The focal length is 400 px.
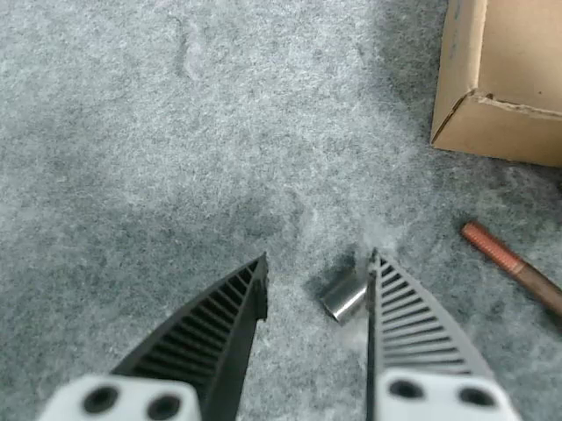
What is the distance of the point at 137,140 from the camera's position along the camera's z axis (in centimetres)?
20.8

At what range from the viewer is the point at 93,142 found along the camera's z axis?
0.209 metres

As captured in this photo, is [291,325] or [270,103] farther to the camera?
[270,103]

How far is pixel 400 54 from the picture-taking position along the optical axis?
21.3cm

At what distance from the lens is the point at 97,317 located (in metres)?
0.184

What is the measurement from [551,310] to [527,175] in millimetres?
63

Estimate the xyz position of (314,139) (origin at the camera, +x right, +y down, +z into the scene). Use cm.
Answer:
(1.8, -3.6, 20.1)

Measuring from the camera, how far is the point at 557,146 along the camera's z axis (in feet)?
0.554

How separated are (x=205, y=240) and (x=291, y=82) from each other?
96 mm

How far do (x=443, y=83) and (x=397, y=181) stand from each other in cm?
5.1

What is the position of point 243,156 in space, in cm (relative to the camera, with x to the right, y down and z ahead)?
(-1.8, -2.8, 20.1)

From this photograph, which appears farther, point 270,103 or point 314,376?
point 270,103

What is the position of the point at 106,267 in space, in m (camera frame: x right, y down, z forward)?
(-0.083, 0.027, 0.190)

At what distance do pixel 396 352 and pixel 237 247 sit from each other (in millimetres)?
113

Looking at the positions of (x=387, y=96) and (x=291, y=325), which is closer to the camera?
(x=291, y=325)

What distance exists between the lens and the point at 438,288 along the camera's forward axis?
0.178m

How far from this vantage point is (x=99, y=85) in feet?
0.717

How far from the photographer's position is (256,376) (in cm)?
17.2

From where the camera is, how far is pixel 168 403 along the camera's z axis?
0.075 metres

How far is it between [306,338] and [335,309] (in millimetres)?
19

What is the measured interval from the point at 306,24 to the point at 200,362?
19.3 centimetres
